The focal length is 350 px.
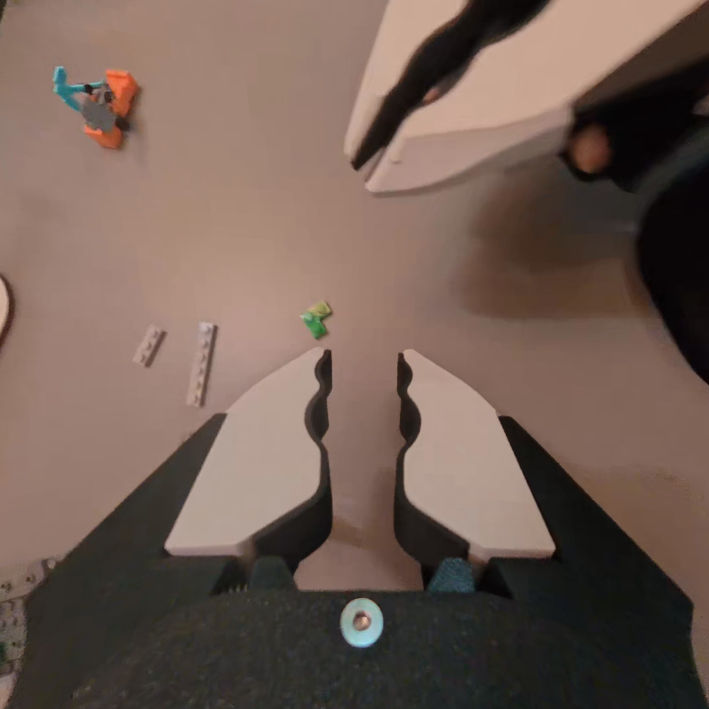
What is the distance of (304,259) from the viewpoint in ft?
0.692

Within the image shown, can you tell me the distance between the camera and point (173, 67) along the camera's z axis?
24.1 centimetres

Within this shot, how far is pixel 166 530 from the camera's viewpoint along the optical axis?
63mm

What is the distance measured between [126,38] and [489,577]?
0.351 m

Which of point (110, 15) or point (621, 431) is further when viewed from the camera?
point (110, 15)

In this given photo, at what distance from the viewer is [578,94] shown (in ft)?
0.277

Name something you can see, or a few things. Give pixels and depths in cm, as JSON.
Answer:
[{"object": "short plate", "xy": [148, 345], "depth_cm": 21.3}, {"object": "long plate", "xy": [202, 364], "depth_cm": 20.8}]

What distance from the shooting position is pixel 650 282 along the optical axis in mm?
176

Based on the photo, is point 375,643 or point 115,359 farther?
point 115,359

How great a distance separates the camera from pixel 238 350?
20.9cm

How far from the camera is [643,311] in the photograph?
178 mm

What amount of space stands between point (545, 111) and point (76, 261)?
26.3 centimetres

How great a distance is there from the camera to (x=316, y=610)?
0.048 m

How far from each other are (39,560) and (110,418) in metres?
0.089

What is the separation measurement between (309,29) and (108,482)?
0.975 ft

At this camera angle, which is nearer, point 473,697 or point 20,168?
point 473,697

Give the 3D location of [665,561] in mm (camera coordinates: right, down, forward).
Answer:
(152, 101, 159)

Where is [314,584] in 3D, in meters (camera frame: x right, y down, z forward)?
(-0.021, 0.125, 0.184)
